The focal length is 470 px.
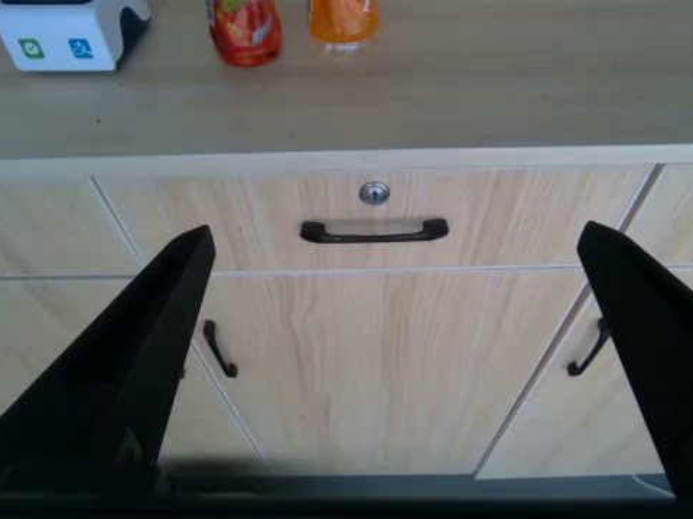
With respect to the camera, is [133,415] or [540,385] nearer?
[133,415]

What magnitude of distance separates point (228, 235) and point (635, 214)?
0.326 metres

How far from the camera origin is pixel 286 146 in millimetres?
330

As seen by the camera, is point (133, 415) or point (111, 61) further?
point (111, 61)

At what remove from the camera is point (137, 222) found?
0.382 m

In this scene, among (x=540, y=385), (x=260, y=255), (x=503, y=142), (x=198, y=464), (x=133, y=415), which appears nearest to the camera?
(x=133, y=415)

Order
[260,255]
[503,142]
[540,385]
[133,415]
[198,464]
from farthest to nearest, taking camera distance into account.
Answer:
[198,464] → [540,385] → [260,255] → [503,142] → [133,415]

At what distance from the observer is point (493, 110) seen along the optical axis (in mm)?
349

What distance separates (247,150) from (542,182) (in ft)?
0.692

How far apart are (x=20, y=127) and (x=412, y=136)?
295 millimetres

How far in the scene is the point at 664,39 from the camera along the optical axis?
40.6 centimetres

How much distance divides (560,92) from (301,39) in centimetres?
23.0

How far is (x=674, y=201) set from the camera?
1.150ft

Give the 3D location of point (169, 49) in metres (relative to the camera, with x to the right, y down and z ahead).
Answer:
(-0.158, -0.188, 0.426)

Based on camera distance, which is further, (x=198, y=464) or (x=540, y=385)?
(x=198, y=464)

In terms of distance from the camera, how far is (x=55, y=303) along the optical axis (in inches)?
19.49

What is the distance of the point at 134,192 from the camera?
355 millimetres

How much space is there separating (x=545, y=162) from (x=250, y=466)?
91.0 cm

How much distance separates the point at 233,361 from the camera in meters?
0.586

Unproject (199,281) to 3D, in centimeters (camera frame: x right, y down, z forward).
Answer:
(-3.5, 0.5, 11.5)

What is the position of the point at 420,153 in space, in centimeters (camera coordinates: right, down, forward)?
(5.1, -7.2, 31.9)

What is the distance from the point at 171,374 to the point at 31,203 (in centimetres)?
35.4

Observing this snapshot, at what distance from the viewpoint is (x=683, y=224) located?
1.221 feet
